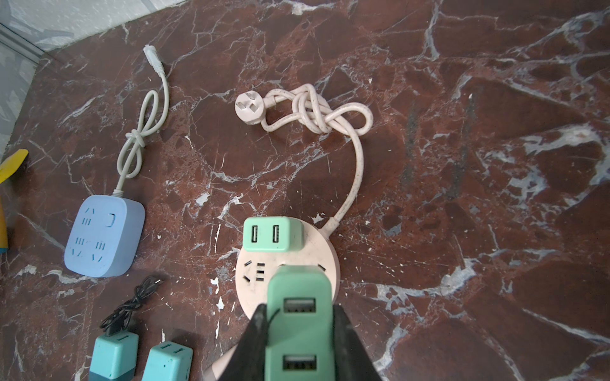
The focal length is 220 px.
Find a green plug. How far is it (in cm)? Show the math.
Position in the image: (299, 353)
Edge pixels: (269, 323), (332, 323)
Size in the image = 332 − 269 = 63 px
Physical size ≈ 2.4 cm
Distance = focal length × physical size / size in the image = 220 × 2.4 / 63 = 8.4 cm
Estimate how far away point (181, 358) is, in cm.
22.0
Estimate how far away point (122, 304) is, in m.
0.28
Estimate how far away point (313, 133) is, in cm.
26.1
